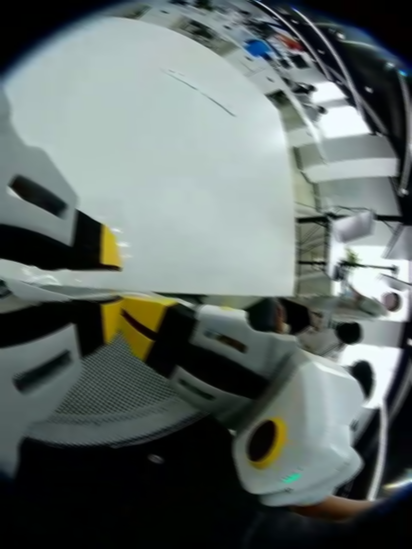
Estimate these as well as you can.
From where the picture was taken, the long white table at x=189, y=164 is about 32.1 cm away.
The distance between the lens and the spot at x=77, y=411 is 11.2 cm.
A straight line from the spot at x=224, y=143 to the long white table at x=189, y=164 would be 16.9 cm long.
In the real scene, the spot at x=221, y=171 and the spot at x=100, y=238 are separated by 39.9 cm, point to point.
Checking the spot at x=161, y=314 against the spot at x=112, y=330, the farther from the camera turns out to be the spot at x=161, y=314.
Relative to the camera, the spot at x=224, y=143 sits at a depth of 38.9 cm.
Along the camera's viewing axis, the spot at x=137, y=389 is 17.4 cm out.
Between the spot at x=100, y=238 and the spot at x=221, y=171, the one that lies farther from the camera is the spot at x=221, y=171.
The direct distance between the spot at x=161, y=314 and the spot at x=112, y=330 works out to 3.4 cm.
